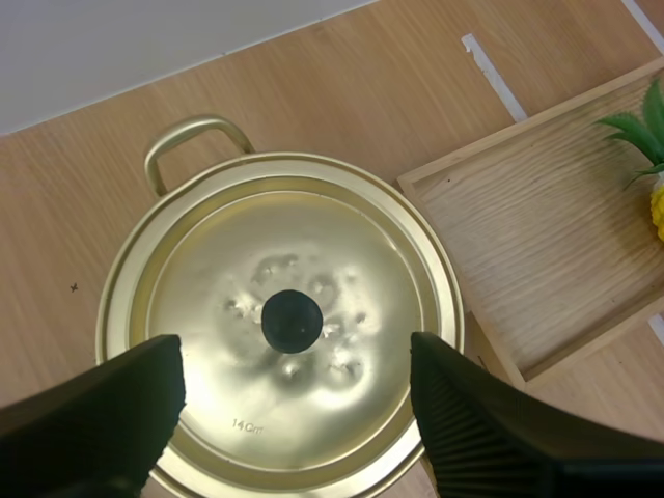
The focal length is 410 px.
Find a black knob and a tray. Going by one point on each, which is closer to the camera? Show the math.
Black knob: pixel (292, 320), depth ≈ 16.7 cm
Tray: pixel (540, 229), depth ≈ 28.9 cm
Depths: 16.7 < 28.9
Answer: black knob
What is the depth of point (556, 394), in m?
0.269
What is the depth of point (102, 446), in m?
0.079
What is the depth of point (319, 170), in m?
0.208
